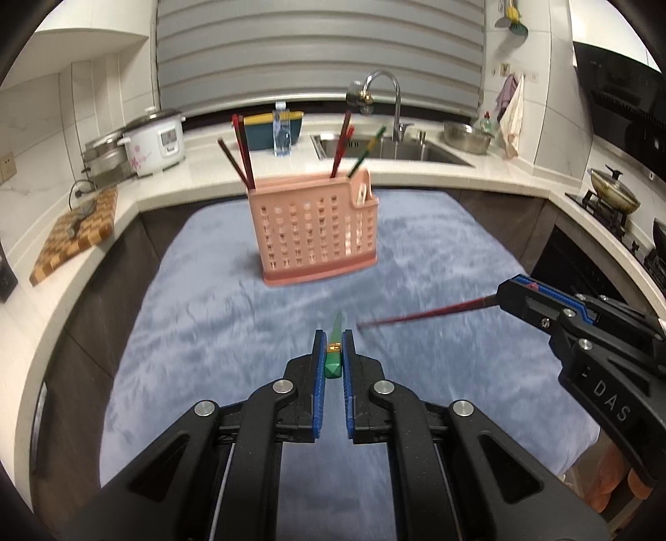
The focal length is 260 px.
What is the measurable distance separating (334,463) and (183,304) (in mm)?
311

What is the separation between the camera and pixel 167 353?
277mm

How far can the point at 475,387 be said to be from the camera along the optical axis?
24.7 cm

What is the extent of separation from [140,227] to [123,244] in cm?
11.4

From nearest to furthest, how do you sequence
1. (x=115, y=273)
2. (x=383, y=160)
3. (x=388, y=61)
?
1. (x=115, y=273)
2. (x=383, y=160)
3. (x=388, y=61)

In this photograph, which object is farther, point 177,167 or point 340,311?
point 177,167

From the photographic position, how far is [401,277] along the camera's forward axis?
39.2cm

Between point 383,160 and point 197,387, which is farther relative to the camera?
point 383,160

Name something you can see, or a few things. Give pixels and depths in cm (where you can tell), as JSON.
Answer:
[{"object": "pan", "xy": [614, 196]}, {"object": "checkered cutting board", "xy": [77, 231]}, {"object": "rice cooker", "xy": [156, 142], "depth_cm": 65.2}, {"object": "green chopstick", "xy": [334, 358]}, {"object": "pink perforated holder", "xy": [314, 231], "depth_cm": 35.2}, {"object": "red chopstick", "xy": [441, 311]}]

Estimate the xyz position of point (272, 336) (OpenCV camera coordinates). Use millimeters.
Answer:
(-78, 84, 311)

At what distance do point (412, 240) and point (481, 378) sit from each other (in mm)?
283

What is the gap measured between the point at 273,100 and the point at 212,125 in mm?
329

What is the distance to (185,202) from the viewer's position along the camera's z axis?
61.2 centimetres

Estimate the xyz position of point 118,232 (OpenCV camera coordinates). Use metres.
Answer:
(-0.557, -0.098, 0.484)

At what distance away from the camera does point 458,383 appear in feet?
0.837

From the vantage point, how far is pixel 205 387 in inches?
9.74

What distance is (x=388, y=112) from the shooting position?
1.117m

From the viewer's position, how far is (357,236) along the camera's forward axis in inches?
15.16
